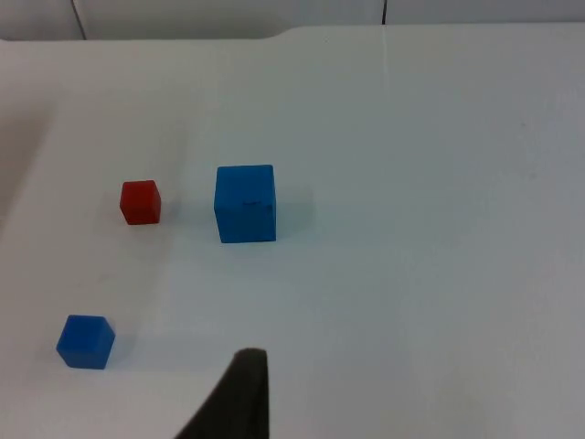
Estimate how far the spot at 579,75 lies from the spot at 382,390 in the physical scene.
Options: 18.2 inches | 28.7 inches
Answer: 18.2 inches
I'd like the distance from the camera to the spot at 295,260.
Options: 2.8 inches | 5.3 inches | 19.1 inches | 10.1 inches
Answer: 19.1 inches
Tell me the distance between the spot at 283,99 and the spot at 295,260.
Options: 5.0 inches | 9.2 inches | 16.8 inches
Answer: 9.2 inches
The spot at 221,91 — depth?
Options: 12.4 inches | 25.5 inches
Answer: 25.5 inches
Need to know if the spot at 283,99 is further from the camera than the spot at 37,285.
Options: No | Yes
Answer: Yes
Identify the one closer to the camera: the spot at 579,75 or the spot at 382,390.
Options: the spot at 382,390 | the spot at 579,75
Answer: the spot at 382,390
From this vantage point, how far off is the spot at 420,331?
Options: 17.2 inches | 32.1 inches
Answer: 17.2 inches
